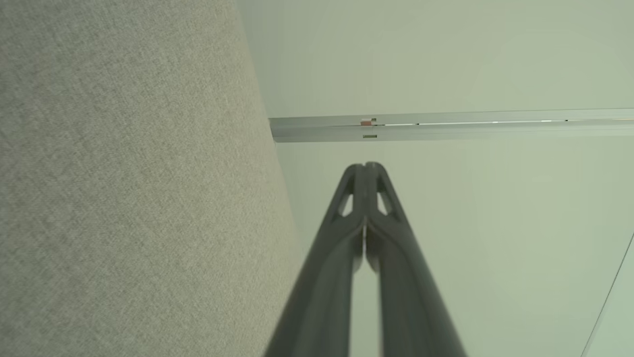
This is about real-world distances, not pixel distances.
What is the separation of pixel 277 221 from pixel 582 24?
650mm

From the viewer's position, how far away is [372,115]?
0.749 m

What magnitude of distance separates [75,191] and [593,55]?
80.1cm

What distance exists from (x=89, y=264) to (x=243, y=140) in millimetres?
194

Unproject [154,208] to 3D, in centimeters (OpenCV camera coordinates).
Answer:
(-10.2, 1.8, 22.1)

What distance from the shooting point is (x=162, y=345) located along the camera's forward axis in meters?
0.232

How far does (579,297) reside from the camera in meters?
0.966

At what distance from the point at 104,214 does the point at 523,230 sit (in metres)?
0.970

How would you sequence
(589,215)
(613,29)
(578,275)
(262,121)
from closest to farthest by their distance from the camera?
(262,121) < (613,29) < (589,215) < (578,275)

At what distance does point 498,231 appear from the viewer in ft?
2.893

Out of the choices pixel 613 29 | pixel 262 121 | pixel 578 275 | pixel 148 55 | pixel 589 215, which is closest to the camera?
pixel 148 55

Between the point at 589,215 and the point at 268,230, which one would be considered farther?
the point at 589,215

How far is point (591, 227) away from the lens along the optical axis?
0.808 m

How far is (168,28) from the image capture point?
0.751ft

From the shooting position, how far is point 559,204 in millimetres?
787

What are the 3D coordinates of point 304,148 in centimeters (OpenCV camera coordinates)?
(-2.9, -7.8, 85.2)

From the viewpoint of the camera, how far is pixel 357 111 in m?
0.752

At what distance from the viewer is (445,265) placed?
1.001 metres

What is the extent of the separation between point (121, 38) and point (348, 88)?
1.872 feet

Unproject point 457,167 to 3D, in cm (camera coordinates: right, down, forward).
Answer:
(35.3, -2.9, 78.8)

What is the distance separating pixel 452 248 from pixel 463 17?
0.648 m

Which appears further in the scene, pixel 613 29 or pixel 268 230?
pixel 613 29

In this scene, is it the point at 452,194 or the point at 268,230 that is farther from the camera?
the point at 452,194
